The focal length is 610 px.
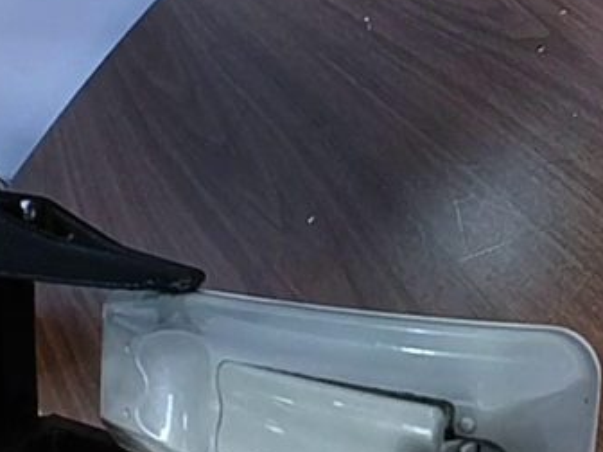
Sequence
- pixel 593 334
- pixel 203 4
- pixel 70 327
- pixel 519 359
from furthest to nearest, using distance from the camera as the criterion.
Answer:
pixel 203 4, pixel 70 327, pixel 593 334, pixel 519 359

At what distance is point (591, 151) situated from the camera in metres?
0.29

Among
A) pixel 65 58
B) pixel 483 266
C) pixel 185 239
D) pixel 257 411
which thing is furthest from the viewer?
pixel 65 58

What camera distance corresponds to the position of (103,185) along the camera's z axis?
0.53m

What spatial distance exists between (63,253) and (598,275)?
0.23 meters

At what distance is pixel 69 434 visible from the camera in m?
0.18

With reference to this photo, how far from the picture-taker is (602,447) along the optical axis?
23.7 centimetres

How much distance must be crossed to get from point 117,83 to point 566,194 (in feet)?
1.49

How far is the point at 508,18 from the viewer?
13.63 inches

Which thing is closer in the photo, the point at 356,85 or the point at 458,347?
the point at 458,347

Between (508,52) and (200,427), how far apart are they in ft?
0.96

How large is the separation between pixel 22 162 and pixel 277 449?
0.68 m

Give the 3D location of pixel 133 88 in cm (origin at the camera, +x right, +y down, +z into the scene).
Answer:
(-16.3, -12.7, 56.1)

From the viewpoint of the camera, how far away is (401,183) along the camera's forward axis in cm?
34.9

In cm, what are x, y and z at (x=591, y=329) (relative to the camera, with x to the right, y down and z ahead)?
(13.3, 5.1, 25.9)

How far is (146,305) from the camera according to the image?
15.5 cm

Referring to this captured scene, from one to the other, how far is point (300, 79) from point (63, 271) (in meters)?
0.31

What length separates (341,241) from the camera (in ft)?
1.18

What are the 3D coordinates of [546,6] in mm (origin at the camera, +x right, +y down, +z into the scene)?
(147, -134, 333)

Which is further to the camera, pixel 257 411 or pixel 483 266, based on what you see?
pixel 483 266

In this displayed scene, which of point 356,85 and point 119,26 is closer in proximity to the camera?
point 356,85

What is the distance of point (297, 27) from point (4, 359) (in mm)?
348

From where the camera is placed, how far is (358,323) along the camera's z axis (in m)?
0.12
